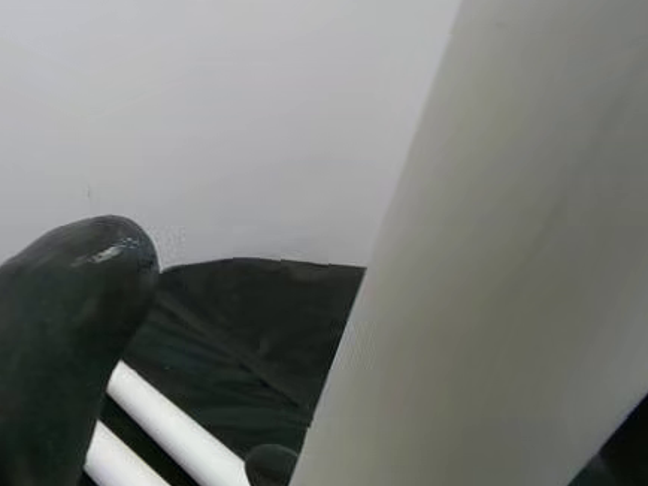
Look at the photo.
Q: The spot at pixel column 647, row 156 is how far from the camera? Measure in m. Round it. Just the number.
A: 0.05
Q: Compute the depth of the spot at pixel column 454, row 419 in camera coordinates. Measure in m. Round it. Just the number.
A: 0.07
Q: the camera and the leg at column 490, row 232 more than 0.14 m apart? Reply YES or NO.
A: NO
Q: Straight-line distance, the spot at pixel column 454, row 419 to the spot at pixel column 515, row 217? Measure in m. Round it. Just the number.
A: 0.02
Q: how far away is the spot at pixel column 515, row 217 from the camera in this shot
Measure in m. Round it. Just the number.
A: 0.06
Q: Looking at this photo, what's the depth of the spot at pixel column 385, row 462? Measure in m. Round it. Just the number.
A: 0.07
